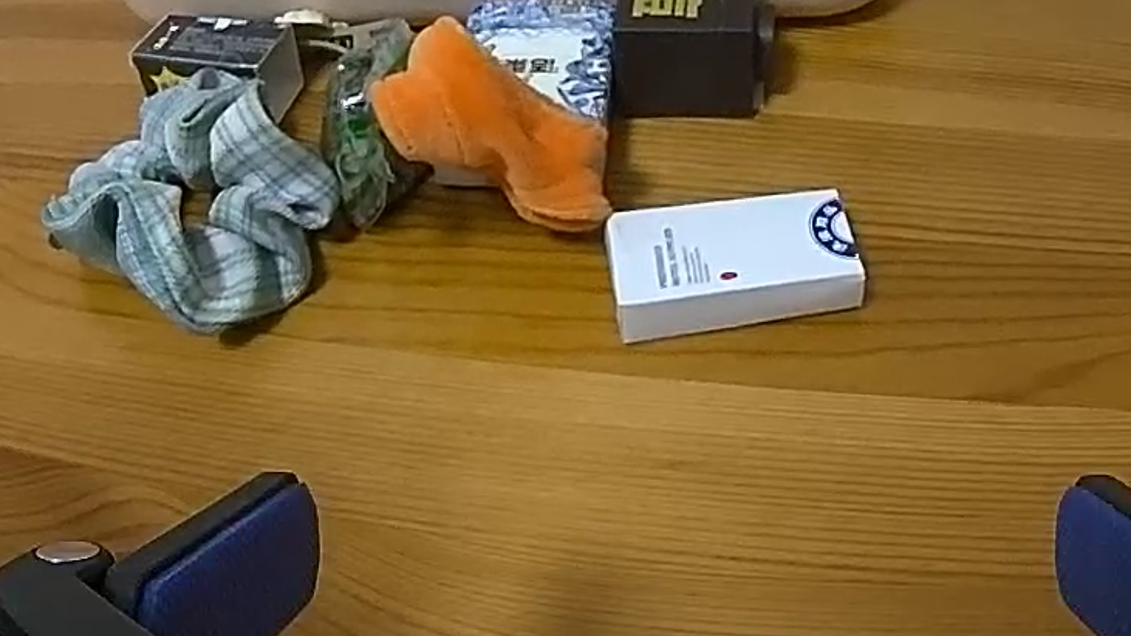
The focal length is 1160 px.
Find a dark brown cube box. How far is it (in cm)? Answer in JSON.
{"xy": [689, 30], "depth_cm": 31.5}
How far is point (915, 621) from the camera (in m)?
0.225
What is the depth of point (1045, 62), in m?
0.351
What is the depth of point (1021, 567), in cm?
23.2
